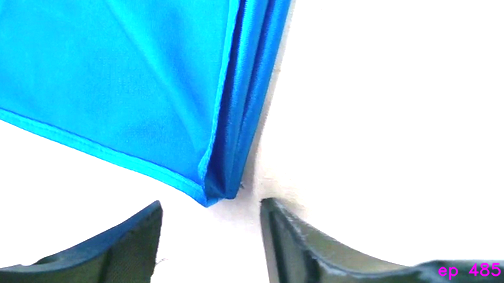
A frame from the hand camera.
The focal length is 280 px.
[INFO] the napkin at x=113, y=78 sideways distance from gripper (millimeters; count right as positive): -57
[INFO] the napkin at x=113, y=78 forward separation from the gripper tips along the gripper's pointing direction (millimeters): 54
